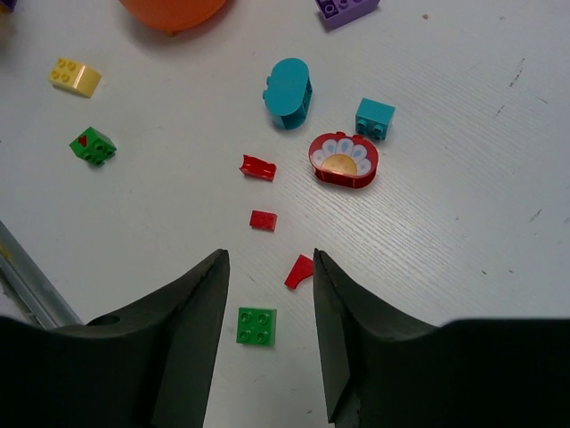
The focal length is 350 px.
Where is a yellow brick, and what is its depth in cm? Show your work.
Position in the image: (72, 76)
Endpoints: (70, 91), (79, 63)
Size in the image = √((79 - 70)² + (91 - 63)²) = 29 px
Actual size ≈ 3.6 cm
Distance from the camera = focal length · actual size / size in the image = 350 · 3.6 / 29 = 43.4 cm
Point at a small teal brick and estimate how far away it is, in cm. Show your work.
Position in the image: (375, 115)
Endpoints: (357, 114), (390, 125)
Size in the image = √((390 - 357)² + (125 - 114)²) = 35 px
Actual size ≈ 3.2 cm
Distance from the camera = focal length · actual size / size in the image = 350 · 3.2 / 35 = 32.0 cm
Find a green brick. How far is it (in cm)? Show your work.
Position in the image: (256, 323)
Endpoints: (238, 325), (275, 328)
Size in the image = √((275 - 238)² + (328 - 325)²) = 37 px
Actual size ≈ 3.4 cm
Distance from the camera = focal length · actual size / size in the image = 350 · 3.4 / 37 = 32.2 cm
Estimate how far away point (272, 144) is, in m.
0.366
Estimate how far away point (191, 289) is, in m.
0.098
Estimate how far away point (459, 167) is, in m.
0.326
